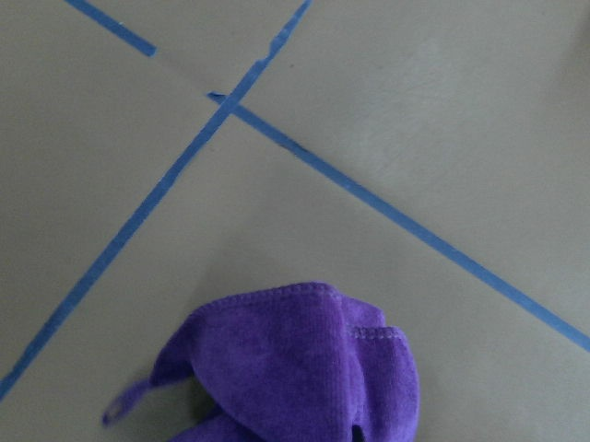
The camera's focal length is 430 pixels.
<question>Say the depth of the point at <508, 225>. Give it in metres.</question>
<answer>around 0.345 m</answer>
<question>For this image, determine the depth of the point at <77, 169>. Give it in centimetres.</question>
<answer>around 30.8 cm</answer>
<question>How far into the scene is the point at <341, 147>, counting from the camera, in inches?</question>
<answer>around 13.3 in</answer>
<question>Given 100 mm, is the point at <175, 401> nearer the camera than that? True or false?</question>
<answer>false</answer>
